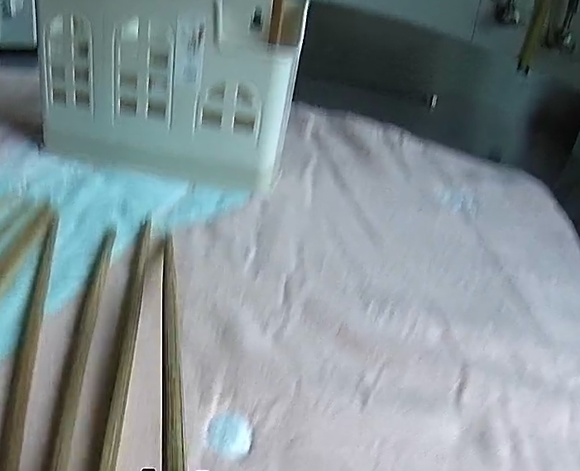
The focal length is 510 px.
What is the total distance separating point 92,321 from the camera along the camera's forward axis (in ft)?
0.745

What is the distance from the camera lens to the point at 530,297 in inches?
13.48

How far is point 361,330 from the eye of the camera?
265 mm

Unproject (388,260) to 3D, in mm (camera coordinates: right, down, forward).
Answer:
(65, 14, 333)

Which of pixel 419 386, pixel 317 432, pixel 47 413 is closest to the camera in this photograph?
pixel 47 413

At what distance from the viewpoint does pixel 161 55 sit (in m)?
0.327

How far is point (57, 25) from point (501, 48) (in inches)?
37.96

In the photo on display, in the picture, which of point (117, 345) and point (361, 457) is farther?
point (117, 345)

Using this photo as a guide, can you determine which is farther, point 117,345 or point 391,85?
point 391,85

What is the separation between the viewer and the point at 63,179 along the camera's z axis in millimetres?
348

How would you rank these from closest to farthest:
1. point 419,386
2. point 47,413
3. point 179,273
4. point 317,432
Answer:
point 47,413, point 317,432, point 419,386, point 179,273

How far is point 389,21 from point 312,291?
909mm

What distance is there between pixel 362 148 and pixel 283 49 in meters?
0.198

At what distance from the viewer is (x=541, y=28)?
0.951 m

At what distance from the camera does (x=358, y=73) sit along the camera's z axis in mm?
959

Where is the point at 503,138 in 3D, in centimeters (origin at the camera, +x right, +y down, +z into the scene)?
(38.2, -18.7, 84.2)

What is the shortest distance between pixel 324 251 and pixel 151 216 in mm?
112

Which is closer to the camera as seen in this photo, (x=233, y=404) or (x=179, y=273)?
(x=233, y=404)

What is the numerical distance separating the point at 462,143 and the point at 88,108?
0.539 metres

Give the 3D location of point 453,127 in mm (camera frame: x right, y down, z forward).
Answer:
(266, -181, 781)

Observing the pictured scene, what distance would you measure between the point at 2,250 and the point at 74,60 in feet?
0.526

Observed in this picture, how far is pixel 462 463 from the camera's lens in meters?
0.206

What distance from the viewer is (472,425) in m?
0.226
